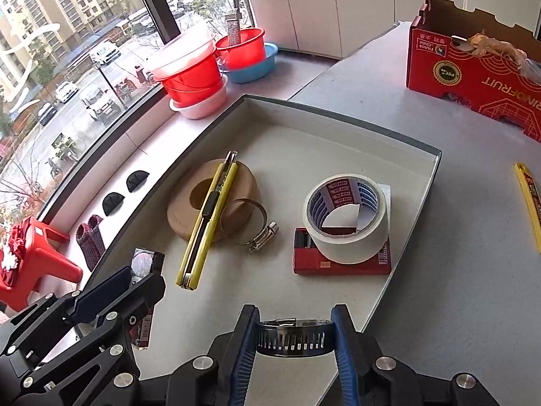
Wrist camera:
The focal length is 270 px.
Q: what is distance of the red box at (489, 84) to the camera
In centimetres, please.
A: 20.1 cm
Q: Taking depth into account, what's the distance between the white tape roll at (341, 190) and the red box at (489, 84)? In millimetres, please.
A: 234 mm
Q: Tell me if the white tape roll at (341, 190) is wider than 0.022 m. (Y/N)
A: Y
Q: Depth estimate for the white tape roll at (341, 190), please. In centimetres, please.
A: 17.8 cm
